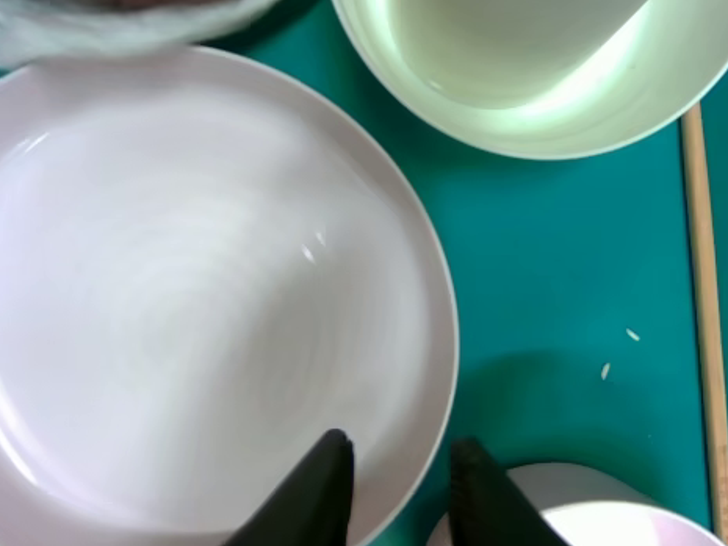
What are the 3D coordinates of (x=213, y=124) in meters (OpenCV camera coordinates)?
(-0.051, -0.051, 0.178)

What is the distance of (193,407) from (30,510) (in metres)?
0.066

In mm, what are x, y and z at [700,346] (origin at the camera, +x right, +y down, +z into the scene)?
(129, 28, 185)

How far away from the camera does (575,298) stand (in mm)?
184

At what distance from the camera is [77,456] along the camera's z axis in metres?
0.196

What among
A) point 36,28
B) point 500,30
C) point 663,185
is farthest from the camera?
point 663,185

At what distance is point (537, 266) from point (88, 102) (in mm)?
159

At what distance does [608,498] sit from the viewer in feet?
0.491

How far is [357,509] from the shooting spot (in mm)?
183

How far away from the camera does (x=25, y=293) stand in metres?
0.182

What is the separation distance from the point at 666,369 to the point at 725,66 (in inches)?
4.44

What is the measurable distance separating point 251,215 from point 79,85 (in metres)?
0.064

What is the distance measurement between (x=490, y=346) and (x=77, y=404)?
0.502 ft

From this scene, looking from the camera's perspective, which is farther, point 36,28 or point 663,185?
point 663,185

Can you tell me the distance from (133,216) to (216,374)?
0.063 metres

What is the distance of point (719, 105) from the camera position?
0.547 feet

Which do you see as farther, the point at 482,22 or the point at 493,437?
the point at 493,437

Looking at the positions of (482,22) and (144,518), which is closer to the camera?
(482,22)

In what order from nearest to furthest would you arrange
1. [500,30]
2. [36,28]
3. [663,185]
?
1. [500,30]
2. [36,28]
3. [663,185]

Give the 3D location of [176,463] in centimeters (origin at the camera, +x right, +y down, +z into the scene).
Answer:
(-6.9, 7.1, 19.3)

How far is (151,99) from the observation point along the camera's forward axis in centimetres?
17.0

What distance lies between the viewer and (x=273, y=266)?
18.5 centimetres

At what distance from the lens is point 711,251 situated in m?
0.177
